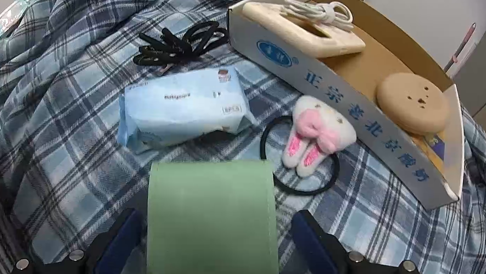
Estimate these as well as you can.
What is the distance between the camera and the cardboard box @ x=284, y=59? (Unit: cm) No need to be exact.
14 cm
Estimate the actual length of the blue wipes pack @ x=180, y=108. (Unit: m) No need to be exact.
0.08 m
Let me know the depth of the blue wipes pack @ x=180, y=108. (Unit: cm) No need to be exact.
12 cm
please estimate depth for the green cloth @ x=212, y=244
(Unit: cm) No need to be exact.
10 cm
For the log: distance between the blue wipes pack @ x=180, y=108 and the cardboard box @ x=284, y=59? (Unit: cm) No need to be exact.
9 cm
